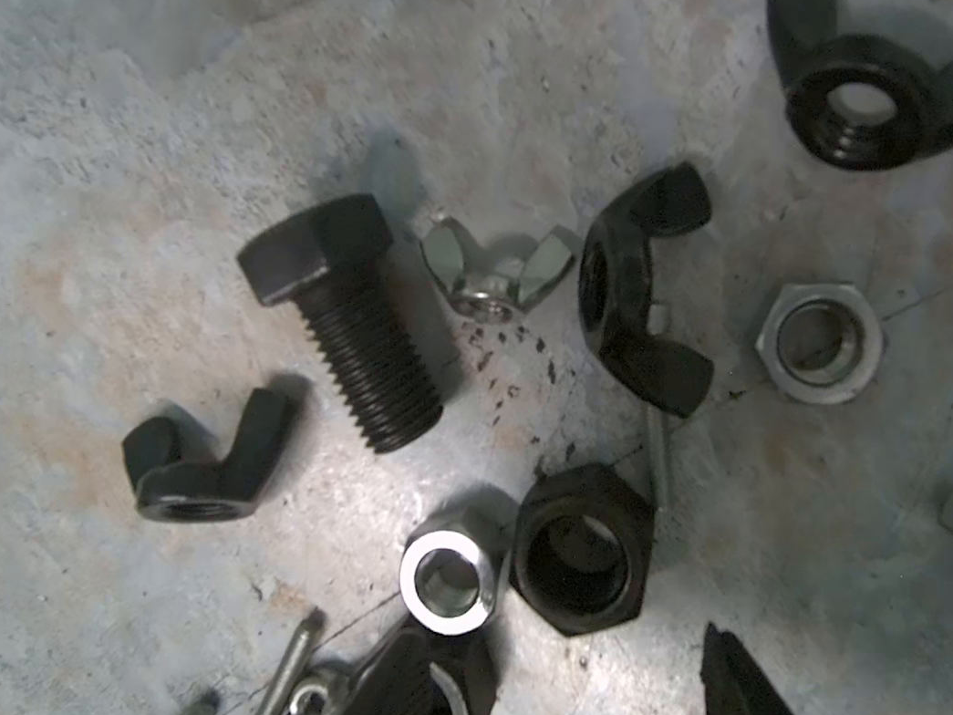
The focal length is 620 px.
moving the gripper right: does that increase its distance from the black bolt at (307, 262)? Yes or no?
Yes
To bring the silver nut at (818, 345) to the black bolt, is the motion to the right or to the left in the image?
Left
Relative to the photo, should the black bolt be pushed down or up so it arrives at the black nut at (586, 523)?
Down
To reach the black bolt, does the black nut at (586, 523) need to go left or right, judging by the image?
Left
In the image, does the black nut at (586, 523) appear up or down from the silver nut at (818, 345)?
Down
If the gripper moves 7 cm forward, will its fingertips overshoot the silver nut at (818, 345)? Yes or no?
Yes
